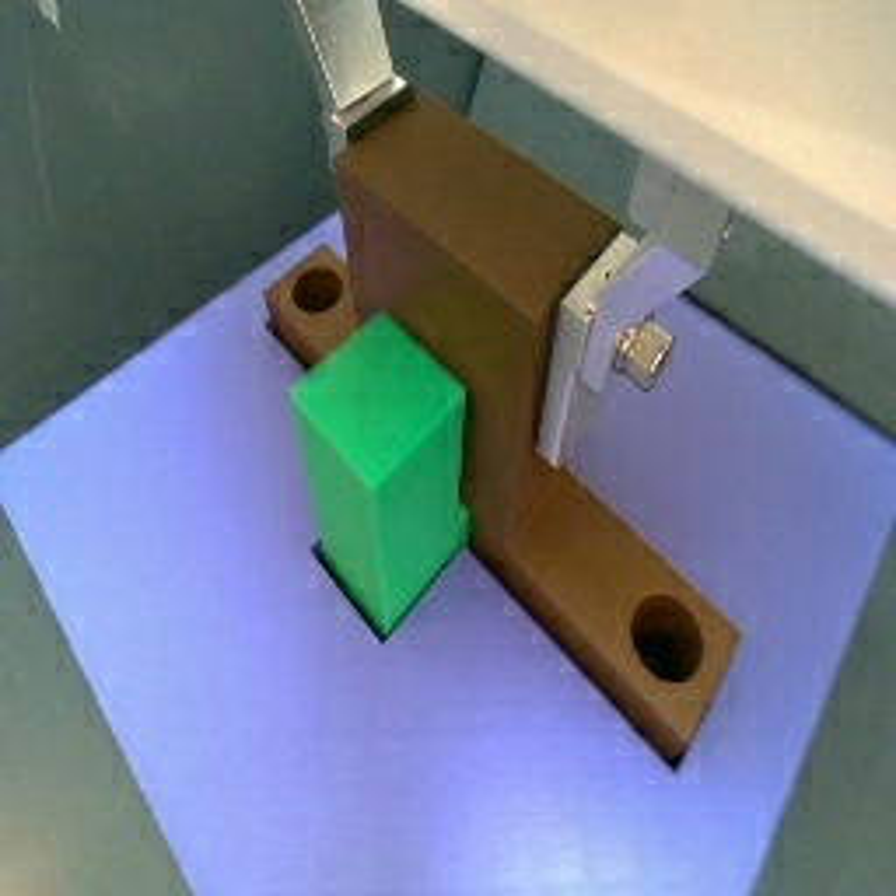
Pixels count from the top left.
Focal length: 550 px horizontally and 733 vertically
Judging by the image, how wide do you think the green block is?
1.5 inches
